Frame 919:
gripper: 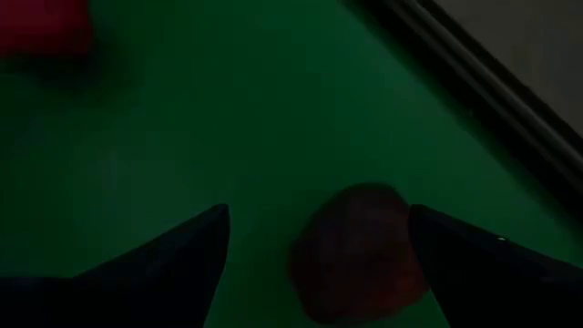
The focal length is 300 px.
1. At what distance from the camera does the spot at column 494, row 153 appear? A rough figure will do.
About 218 mm
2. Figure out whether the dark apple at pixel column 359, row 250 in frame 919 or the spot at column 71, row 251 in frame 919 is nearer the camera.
The dark apple at pixel column 359, row 250 in frame 919
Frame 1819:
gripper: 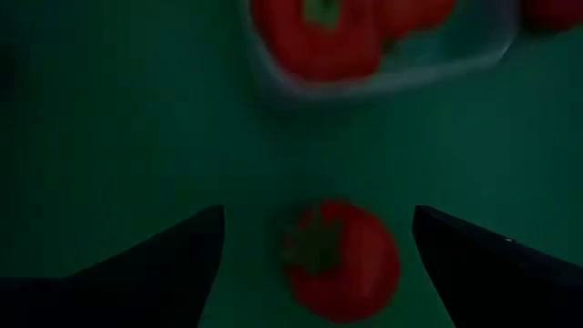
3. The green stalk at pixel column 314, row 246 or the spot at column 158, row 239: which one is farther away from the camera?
The green stalk at pixel column 314, row 246
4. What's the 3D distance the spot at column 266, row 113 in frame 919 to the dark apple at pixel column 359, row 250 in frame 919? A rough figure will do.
About 120 mm
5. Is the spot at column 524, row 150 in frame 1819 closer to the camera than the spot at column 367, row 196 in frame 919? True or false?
False
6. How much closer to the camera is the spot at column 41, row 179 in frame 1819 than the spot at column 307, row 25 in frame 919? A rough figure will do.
68 mm
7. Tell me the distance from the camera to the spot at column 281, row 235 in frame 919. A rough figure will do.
About 189 mm
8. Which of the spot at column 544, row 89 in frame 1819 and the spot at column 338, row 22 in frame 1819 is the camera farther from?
The spot at column 544, row 89 in frame 1819
